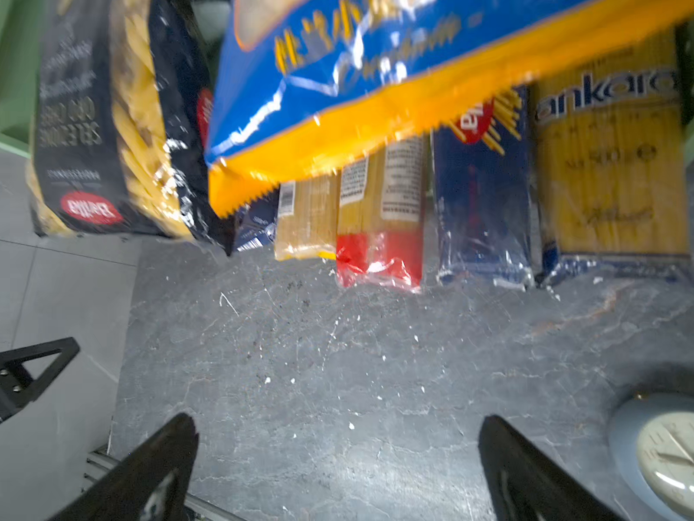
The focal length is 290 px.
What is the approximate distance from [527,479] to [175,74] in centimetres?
21.9

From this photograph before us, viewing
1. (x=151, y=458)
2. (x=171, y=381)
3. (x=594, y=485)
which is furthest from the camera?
(x=171, y=381)

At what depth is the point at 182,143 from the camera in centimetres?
16.6

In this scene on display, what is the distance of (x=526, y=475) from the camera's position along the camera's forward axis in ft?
0.240

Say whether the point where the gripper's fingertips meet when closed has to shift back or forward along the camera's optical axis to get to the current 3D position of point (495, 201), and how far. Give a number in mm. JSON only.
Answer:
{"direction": "forward", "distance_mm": 106}

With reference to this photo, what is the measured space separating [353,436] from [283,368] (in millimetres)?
146

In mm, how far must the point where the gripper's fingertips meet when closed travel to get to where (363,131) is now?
94

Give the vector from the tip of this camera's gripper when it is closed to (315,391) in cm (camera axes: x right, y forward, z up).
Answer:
(-4.4, 33.2, -12.9)

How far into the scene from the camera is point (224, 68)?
12.2 centimetres

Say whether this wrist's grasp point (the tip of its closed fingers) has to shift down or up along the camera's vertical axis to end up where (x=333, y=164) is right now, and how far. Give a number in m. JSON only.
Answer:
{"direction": "up", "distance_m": 0.087}

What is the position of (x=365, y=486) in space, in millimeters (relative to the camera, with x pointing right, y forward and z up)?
(23, 368, -267)

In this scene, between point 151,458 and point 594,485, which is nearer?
point 151,458

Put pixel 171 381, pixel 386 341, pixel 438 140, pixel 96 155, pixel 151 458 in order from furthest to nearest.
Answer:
pixel 171 381, pixel 386 341, pixel 438 140, pixel 96 155, pixel 151 458

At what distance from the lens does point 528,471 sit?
72mm

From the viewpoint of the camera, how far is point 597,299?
0.298 m

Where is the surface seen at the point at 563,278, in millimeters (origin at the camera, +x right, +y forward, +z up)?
(143, 196, -11)

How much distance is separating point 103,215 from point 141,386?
23.12 inches

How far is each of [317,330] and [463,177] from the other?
0.311 meters

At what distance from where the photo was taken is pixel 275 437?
44.5 cm

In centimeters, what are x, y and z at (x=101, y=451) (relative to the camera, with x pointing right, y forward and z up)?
(-58.8, 68.0, -42.8)

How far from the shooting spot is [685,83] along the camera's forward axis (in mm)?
187

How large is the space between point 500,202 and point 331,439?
14.05 inches

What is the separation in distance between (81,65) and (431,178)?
0.264 meters

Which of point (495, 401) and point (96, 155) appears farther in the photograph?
point (495, 401)

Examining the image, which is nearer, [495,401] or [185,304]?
[495,401]

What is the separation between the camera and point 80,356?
2.278ft

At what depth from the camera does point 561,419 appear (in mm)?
293
